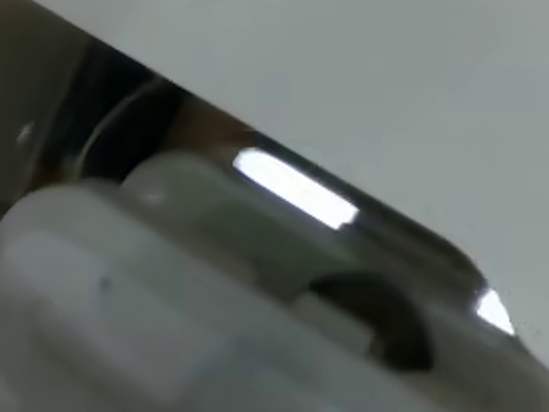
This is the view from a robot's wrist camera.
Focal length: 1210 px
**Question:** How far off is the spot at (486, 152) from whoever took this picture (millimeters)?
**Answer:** Maybe 465 mm.

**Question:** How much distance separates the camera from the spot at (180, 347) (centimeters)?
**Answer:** Maybe 68.4 cm.

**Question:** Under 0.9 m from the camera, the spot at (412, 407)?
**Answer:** Yes

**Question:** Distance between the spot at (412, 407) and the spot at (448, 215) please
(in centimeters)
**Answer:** About 19.9 cm apart.

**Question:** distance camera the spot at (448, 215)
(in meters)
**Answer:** That's 0.476 m.

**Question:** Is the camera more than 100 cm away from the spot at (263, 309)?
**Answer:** No

